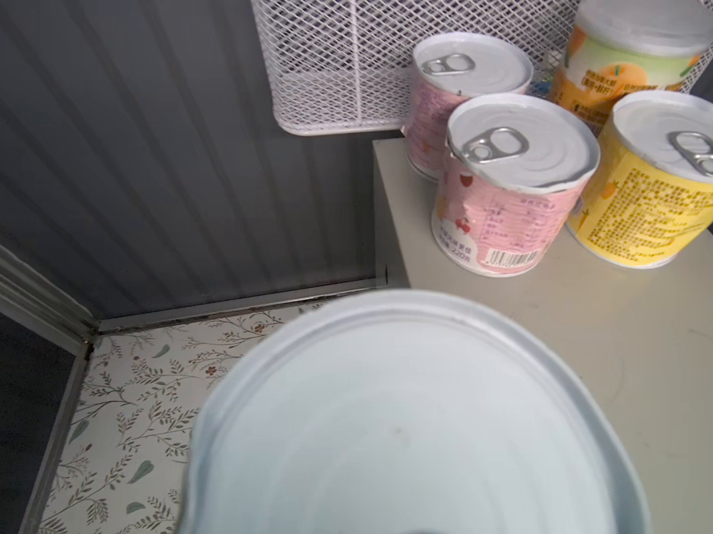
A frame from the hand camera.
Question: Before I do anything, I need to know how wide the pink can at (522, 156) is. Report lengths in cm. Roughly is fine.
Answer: 7

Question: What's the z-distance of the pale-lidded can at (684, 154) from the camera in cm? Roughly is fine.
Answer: 16

